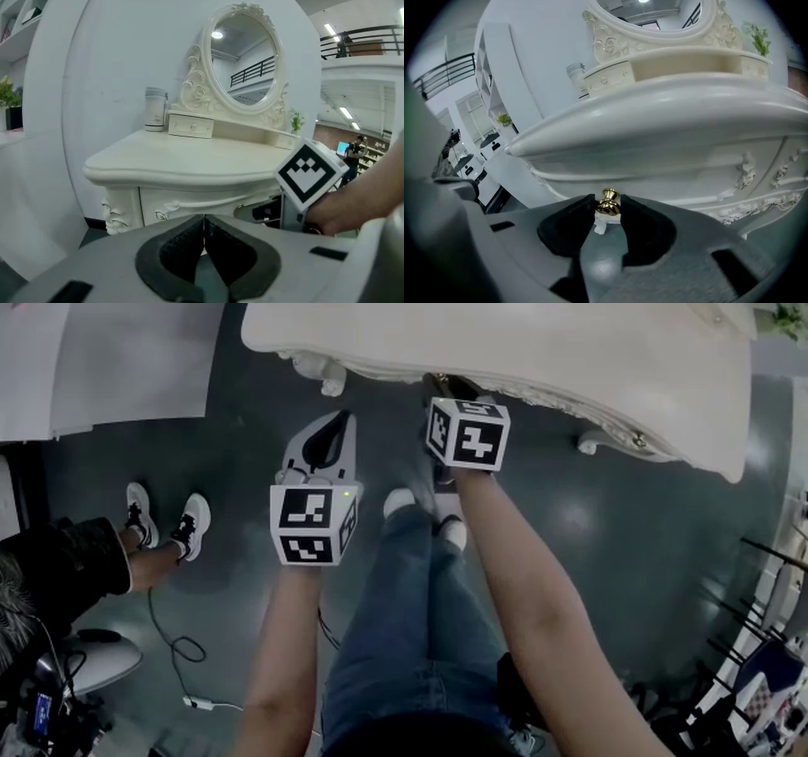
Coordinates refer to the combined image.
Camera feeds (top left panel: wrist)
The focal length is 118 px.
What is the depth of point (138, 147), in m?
0.252
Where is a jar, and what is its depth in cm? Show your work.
Position in the image: (155, 109)
Edge pixels: (145, 108), (167, 109)
Span in the image = sqrt((167 - 145)**2 + (109 - 108)**2) = 22 px
True span ~ 8.8 cm
Depth = focal length * true span / span in the image = 118 * 8.8 / 22 = 47.2 cm
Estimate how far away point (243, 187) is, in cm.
20.7
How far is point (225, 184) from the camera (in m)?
0.177
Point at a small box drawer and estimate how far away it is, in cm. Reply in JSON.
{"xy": [191, 124], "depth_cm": 43.2}
